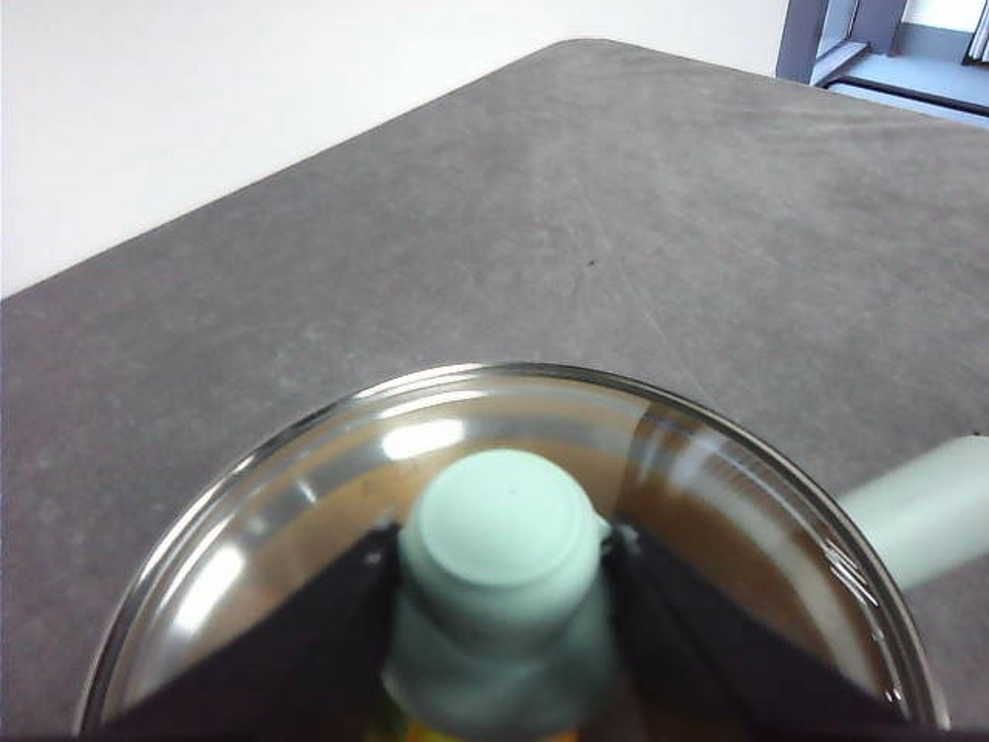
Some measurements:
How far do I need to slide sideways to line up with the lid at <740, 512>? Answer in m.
Best guess: 0.056 m to the right.
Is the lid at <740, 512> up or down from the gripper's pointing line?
Move down.
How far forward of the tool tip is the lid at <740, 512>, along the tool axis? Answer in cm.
Roughly 4.3 cm.
